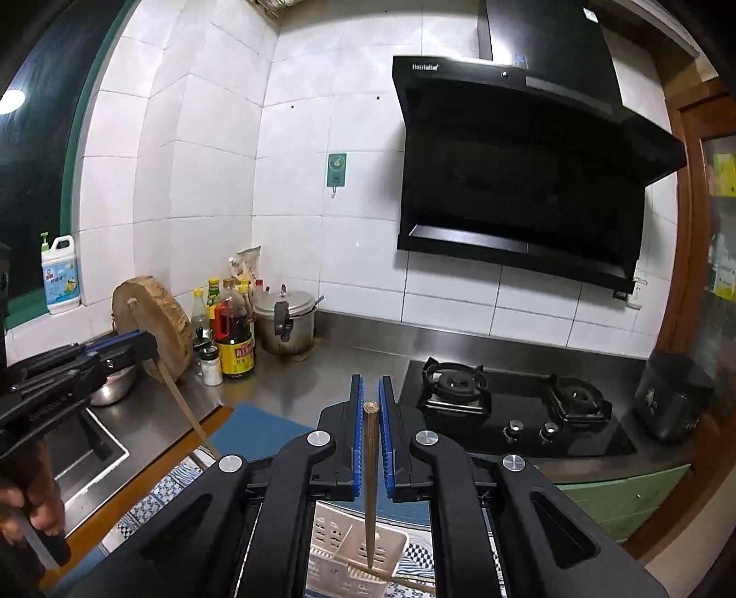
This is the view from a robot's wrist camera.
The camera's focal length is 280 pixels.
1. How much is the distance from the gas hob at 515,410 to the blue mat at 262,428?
68.2cm
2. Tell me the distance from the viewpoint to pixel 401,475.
6.6cm
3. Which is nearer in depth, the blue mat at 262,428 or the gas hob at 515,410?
The blue mat
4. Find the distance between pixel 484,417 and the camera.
68.4cm
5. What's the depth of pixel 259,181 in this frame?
102.0cm
